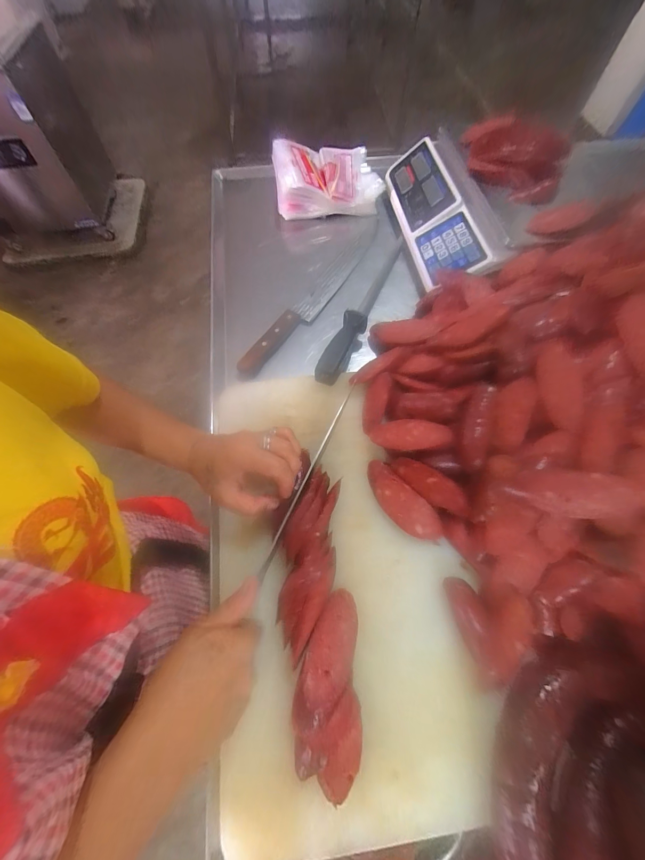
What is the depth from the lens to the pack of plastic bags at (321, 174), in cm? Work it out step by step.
Edge pixels: (275, 182), (384, 182)
True span parallel to the image plane ≈ 21.1 cm
Apparent span = 384 - 275 = 109 px
Focal length ≈ 310 px
Depth = focal length · true span / apparent span = 310 · 21.1 / 109 = 60.0 cm
